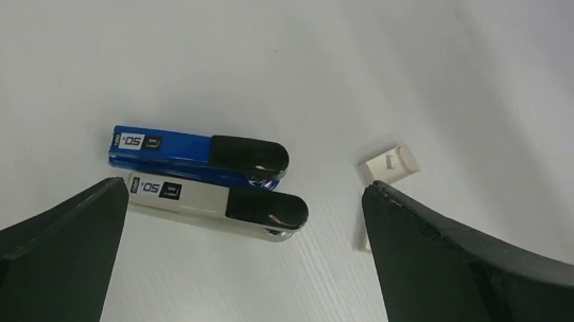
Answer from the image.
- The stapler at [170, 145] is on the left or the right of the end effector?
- The side of the gripper that the stapler at [170, 145] is on is the left.
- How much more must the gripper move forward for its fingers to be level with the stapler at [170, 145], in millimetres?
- The approach depth from the fingertips to the stapler at [170, 145] is about 128 millimetres.
